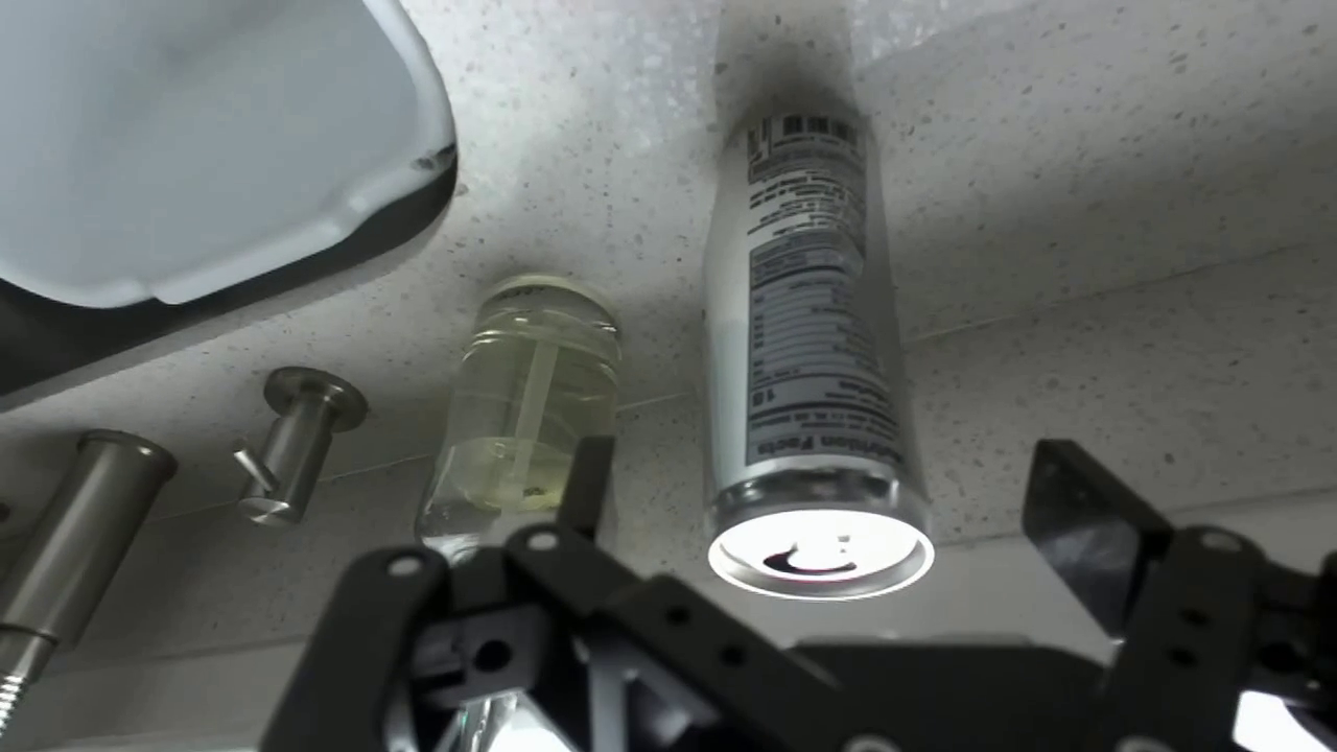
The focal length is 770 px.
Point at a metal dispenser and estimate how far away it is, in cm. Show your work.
Location: (302, 444)
Opposite edges: (242, 513), (330, 374)
Apparent span = sqrt((330 - 242)^2 + (513 - 374)^2) = 165 px
Physical span: about 8.0 cm
Distance from the camera = focal length * physical span / apparent span = 770 * 8.0 / 165 = 37.3 cm
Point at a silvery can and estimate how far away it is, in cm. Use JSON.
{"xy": [810, 344], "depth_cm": 19.7}
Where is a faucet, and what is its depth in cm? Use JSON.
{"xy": [90, 521], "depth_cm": 43.8}
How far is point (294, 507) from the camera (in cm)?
37.6
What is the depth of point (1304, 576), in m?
0.114
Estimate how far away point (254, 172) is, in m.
0.378
